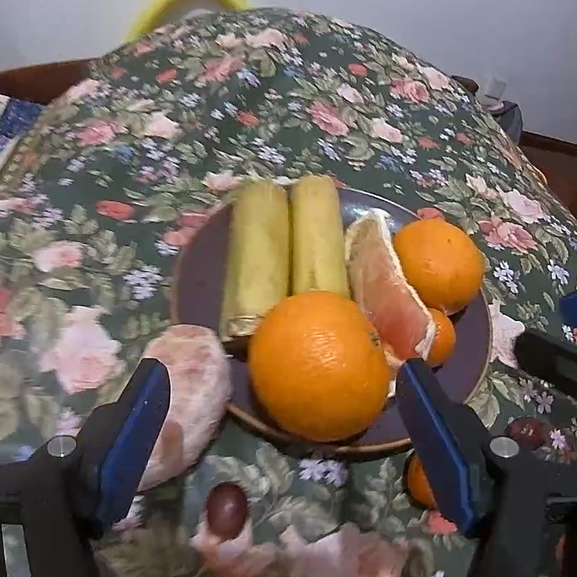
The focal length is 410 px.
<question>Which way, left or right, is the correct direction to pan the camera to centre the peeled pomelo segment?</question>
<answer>right</answer>
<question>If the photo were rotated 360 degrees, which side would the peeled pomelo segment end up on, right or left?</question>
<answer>right</answer>
